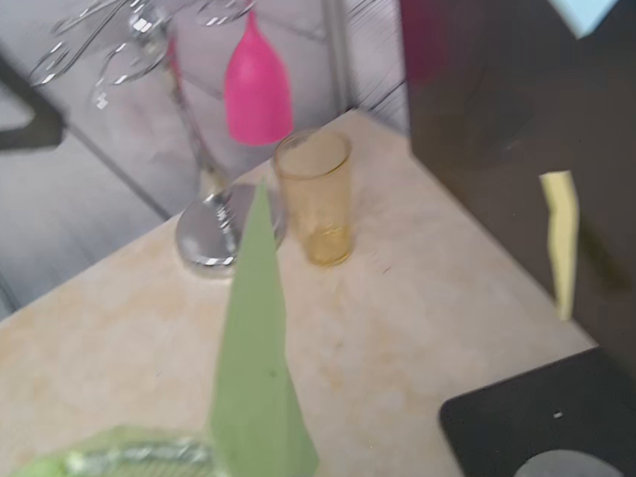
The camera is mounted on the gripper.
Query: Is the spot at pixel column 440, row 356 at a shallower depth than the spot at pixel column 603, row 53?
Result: nope
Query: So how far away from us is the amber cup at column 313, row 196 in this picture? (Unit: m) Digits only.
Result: 0.510
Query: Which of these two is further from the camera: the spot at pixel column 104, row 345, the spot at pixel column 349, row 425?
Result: spot at pixel column 104, row 345
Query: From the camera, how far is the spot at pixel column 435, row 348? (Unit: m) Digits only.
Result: 0.496
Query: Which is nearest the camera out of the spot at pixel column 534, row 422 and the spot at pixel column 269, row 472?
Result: spot at pixel column 269, row 472
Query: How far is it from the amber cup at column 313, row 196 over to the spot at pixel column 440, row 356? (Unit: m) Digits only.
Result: 0.187
